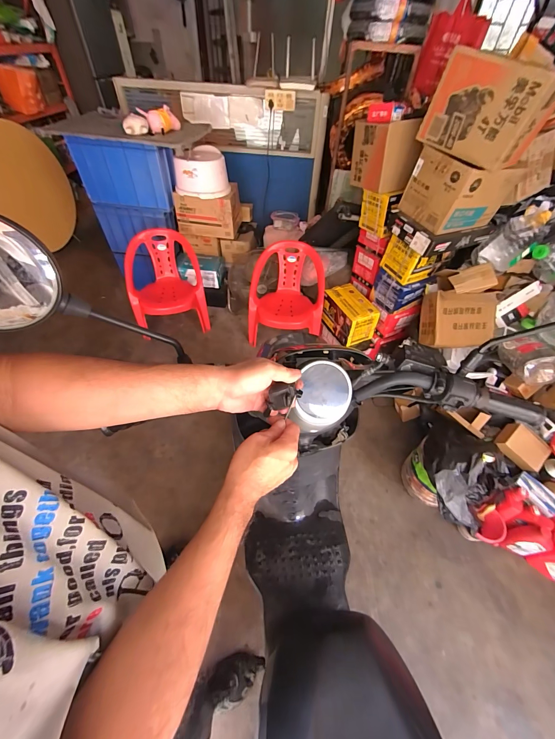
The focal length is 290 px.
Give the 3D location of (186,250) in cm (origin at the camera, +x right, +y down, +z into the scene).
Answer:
(-65.0, -85.7, 208.3)

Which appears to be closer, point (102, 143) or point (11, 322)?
point (11, 322)

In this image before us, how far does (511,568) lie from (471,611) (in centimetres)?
35.3

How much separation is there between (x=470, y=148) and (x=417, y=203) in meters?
0.255

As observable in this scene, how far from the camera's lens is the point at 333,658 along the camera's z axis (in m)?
0.500

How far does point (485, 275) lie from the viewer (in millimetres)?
1419

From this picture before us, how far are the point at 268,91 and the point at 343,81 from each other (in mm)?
507

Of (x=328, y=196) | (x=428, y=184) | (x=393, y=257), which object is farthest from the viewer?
(x=328, y=196)

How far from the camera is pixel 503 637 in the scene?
1.204 metres

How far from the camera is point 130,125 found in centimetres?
153.4

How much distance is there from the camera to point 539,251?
149.9 centimetres

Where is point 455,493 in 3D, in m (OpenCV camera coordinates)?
(0.704, 0.491, 1.147)

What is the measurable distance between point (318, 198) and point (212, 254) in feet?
3.011

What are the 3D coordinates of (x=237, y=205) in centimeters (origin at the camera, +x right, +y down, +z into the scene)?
(-28.0, -115.3, 204.0)

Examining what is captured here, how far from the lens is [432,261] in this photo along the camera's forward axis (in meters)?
1.576

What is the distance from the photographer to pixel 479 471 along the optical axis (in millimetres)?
1141

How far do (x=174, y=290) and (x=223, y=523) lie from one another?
1.984 meters

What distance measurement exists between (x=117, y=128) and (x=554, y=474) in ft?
9.978

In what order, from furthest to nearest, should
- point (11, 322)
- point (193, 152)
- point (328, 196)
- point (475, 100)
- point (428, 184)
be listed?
point (328, 196), point (193, 152), point (428, 184), point (475, 100), point (11, 322)

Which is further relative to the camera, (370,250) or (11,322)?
(370,250)

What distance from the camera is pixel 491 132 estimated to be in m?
1.115

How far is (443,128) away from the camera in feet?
3.986

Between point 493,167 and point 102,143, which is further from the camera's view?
point 102,143
